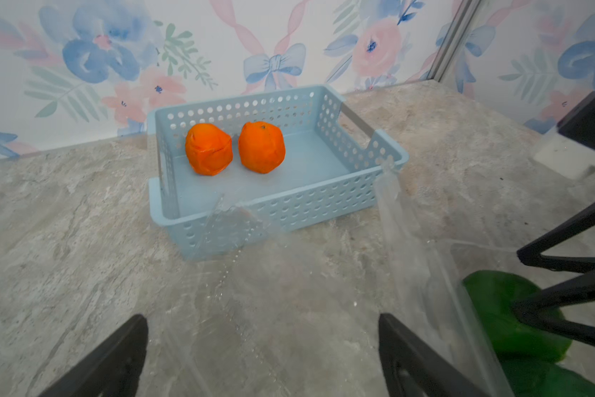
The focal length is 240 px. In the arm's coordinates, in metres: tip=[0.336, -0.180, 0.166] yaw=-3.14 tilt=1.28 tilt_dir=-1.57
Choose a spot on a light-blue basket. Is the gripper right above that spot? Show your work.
Light-blue basket: pixel (319, 187)
Going straight down, the gripper lands at: (261, 394)
Gap right in the image ≈ 0.061 m
Gap up in the image ≈ 0.154 m
Image right, in the arm's axes = (cos(yaw), sin(yaw)) = (cos(-3.14), sin(-3.14)) = (-1.000, -0.002)
Image up, in the arm's axes = (-sin(yaw), cos(yaw)) = (0.002, -1.000)
Move = gap right × image right + gap up × image up = 0.061 × (-1.000, -0.002) + 0.154 × (0.002, -1.000) = (-0.061, -0.154) m
Goal = tip + move = (0.336, -0.180) + (-0.061, -0.154) = (0.275, -0.334) m
Length of the move = √((-0.061)² + (-0.154)²) = 0.166 m
Lined up (within 0.02 m)? 0.166 ≥ 0.02, so no
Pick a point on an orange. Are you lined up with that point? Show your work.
Orange: pixel (260, 141)
Going straight down, the gripper lands at: (261, 394)
Gap right in the image ≈ -0.005 m
Gap up in the image ≈ 0.260 m
Image right, in the arm's axes = (cos(yaw), sin(yaw)) = (cos(-3.14), sin(-3.14)) = (-1.000, -0.002)
Image up, in the arm's axes = (-sin(yaw), cos(yaw)) = (0.002, -1.000)
Move = gap right × image right + gap up × image up = -0.005 × (-1.000, -0.002) + 0.260 × (0.002, -1.000) = (0.006, -0.260) m
Goal = tip + move = (0.336, -0.180) + (0.006, -0.260) = (0.342, -0.440) m
Length of the move = √(0.006² + (-0.260)²) = 0.260 m
Lined up (within 0.02 m)? 0.260 ≥ 0.02, so no
